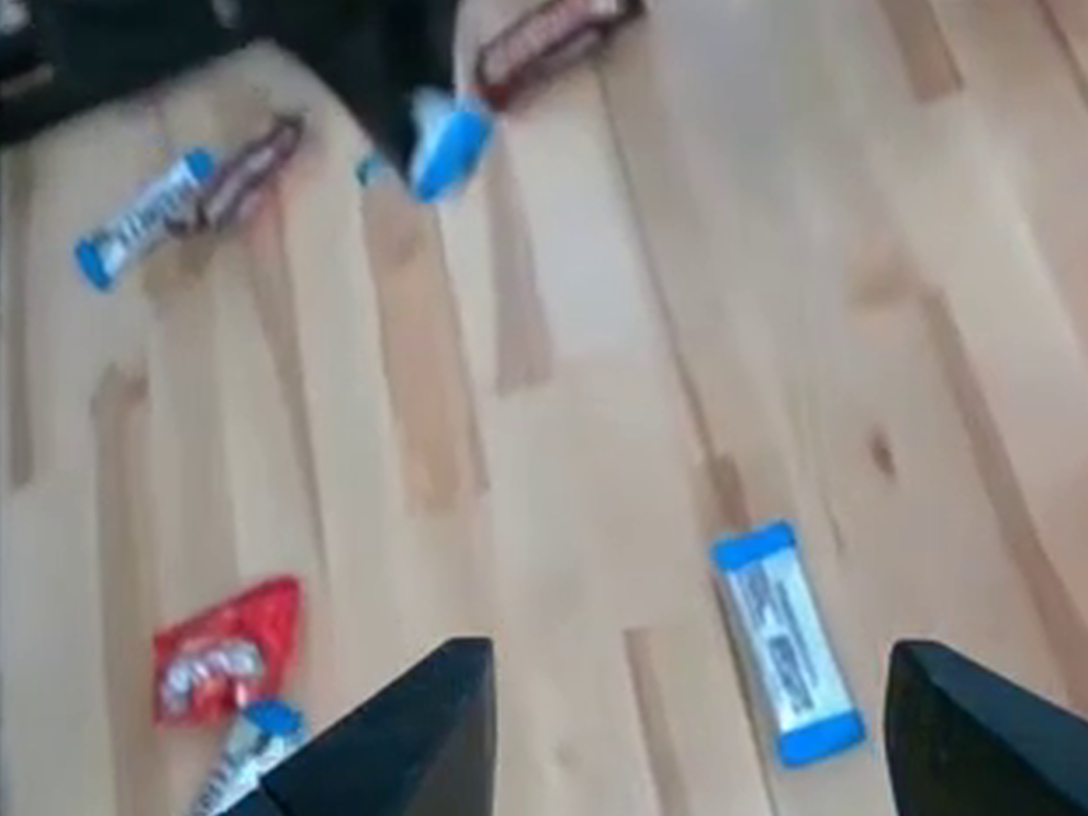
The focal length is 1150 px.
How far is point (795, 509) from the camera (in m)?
0.487
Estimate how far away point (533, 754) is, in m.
0.483
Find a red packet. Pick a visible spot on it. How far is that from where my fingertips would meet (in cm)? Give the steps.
Where the fingertips would meet: at (722, 703), depth: about 10.9 cm
Red packet: at (218, 653), depth: about 52.1 cm
Ahead = object depth - fingertip depth = 52.1 - 10.9 = 41.2 cm
Right of the fingertips: about -19.0 cm
Down from the fingertips: about 4.8 cm
Total distance = sqrt(ahead^2 + right^2 + down^2) = sqrt(41.2^2 + (-19.0)^2 + 4.8^2) = 45.6 cm
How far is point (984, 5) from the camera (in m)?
0.546
